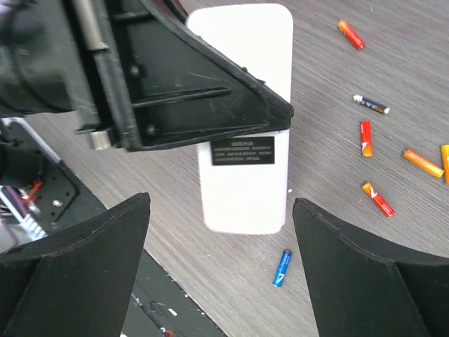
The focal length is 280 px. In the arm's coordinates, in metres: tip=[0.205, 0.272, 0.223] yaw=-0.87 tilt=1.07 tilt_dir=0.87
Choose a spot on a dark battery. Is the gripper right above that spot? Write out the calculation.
Dark battery: at (370, 104)
Where the gripper would land: (231, 203)
Error right in the image ≈ 0.121 m
Error up in the image ≈ 0.122 m
Image right, in the arm's axes = (cos(yaw), sin(yaw)) = (cos(-0.87), sin(-0.87)) = (0.645, -0.764)
Image up, in the arm's axes = (-sin(yaw), cos(yaw)) = (0.764, 0.645)
Move = error right × image right + error up × image up = 0.121 × (0.645, -0.764) + 0.122 × (0.764, 0.645) = (0.171, -0.014) m
Goal = tip + move = (0.205, 0.272) + (0.171, -0.014) = (0.376, 0.258) m
Distance to move = √(0.171² + (-0.014)²) = 0.172 m
Lined up (within 0.02 m)? 0.172 ≥ 0.02, so no
